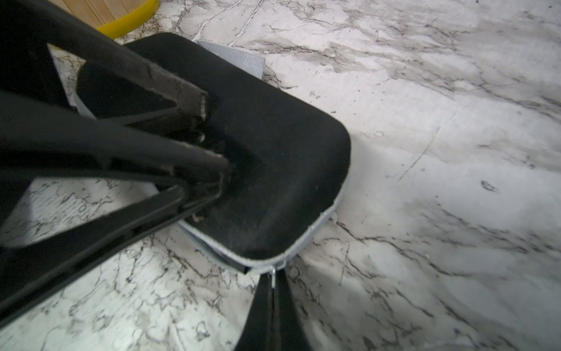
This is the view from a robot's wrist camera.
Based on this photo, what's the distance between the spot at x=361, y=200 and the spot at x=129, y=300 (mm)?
~135mm.
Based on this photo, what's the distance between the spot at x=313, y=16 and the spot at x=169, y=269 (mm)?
~269mm.
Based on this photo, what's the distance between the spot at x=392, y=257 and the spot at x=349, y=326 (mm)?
~38mm.
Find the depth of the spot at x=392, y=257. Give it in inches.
~3.9in.
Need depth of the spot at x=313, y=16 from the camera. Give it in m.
~0.228m.
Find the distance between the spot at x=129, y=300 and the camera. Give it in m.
~0.102m.
